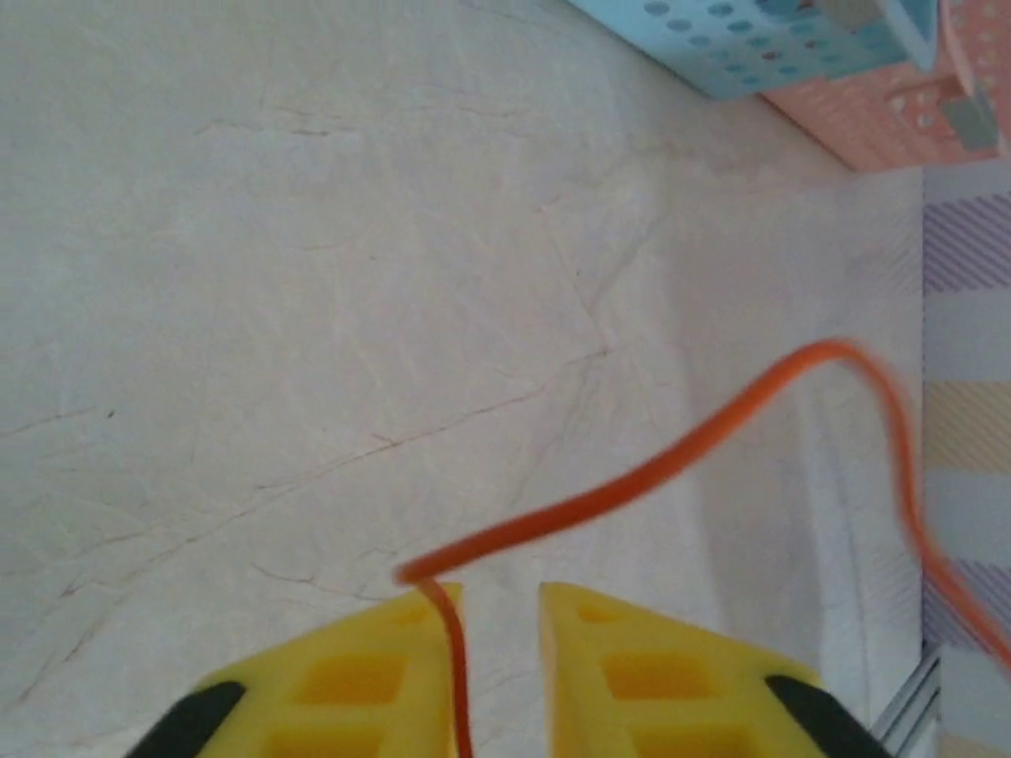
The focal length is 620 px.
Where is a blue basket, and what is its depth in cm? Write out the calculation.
Location: (738, 48)
Edge pixels: (642, 49), (935, 49)
Apparent size = 935 - 642 = 293 px
True size ≈ 10.4 cm
Distance from the camera = focal length · true size / apparent size = 620 · 10.4 / 293 = 22.0 cm
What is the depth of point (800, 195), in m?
0.354
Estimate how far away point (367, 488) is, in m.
0.160
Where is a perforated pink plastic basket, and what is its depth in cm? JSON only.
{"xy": [893, 117], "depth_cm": 31.8}
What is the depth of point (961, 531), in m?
0.599
